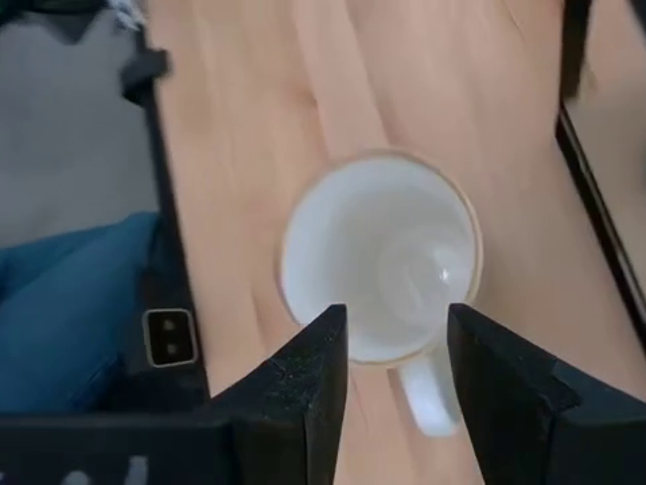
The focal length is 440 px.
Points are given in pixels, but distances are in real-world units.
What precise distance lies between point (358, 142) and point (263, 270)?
0.406 ft

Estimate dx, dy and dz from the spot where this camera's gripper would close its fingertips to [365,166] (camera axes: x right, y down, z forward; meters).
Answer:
(0.000, -0.054, 0.093)

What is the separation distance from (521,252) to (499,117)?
0.092 metres

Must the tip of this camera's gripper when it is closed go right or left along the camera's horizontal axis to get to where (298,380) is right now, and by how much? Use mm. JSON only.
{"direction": "left", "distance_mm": 24}

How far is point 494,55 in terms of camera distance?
292mm

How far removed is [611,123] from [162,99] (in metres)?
0.375

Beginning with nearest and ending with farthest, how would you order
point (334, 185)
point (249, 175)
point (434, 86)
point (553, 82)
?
point (334, 185) → point (553, 82) → point (434, 86) → point (249, 175)

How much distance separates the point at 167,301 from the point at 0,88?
2.333 meters

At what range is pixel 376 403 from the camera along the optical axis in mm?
295

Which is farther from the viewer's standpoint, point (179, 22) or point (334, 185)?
point (179, 22)

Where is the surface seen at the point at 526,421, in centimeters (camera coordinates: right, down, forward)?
(3.1, 2.7, 6.4)

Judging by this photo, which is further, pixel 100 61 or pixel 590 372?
pixel 100 61

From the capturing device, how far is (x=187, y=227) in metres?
0.390

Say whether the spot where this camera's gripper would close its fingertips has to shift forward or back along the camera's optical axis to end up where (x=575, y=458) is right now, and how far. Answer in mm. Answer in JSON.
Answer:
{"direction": "back", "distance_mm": 55}

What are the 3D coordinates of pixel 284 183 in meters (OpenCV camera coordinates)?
(-0.030, -0.047, 0.353)

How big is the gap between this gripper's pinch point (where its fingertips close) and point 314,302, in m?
0.104

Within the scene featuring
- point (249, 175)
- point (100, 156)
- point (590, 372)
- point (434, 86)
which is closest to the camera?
point (590, 372)

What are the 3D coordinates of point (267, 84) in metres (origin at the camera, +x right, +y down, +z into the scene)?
(-0.046, -0.133, 0.374)

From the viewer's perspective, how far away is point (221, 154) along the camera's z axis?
0.385 m

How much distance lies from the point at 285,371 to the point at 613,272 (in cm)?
24.8

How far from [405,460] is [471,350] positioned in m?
0.231

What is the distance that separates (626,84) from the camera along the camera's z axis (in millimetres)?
216

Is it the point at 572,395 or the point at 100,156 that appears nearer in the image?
the point at 572,395

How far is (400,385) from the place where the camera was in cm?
29.0

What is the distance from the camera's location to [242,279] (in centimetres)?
35.7

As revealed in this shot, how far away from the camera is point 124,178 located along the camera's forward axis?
1.667 metres

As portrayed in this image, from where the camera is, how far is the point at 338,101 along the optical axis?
13.45 inches
